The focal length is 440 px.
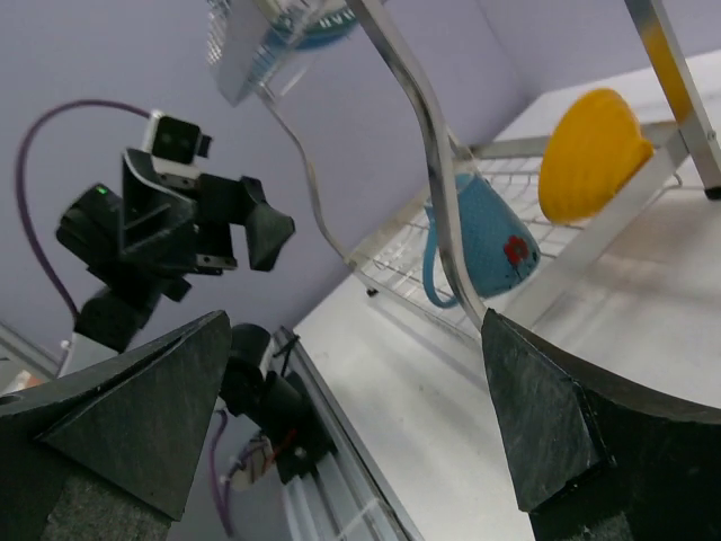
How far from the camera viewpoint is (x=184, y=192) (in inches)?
15.55

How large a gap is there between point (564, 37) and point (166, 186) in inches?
29.44

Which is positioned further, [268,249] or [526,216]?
[526,216]

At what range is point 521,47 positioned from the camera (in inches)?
34.57

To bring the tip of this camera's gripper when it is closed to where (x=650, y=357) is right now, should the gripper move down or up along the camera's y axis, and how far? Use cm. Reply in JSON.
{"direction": "down", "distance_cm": 4.9}

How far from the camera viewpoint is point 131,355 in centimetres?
10.3

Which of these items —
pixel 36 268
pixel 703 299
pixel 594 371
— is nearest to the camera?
pixel 594 371

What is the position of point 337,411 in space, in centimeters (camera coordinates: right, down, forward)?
(-3.9, 17.3, 53.5)

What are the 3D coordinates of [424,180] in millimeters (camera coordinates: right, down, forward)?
(111, -179, 906)

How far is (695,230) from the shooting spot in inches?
15.48

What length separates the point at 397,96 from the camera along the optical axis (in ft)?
2.814

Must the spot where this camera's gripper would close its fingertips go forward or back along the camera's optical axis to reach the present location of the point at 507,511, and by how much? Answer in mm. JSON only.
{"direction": "forward", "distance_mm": 164}

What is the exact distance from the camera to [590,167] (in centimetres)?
37.4

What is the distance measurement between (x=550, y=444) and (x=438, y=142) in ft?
0.748

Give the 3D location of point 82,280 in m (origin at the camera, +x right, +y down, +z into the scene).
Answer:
(-0.474, 0.019, 0.724)

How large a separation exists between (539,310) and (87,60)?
749mm

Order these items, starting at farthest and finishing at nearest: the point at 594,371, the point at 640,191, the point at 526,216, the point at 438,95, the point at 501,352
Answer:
the point at 438,95, the point at 526,216, the point at 640,191, the point at 501,352, the point at 594,371

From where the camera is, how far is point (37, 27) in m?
0.651

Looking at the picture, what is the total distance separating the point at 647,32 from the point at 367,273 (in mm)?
463

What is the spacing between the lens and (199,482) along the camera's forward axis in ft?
1.988

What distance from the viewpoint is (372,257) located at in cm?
69.9

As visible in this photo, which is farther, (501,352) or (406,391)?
(406,391)

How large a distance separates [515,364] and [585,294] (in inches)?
13.76

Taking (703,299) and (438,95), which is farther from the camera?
(438,95)

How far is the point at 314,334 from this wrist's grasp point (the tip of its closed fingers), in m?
0.608

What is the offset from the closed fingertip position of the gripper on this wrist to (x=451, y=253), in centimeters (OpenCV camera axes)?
(6.1, -2.9, 15.6)

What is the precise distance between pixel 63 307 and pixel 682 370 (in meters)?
0.839
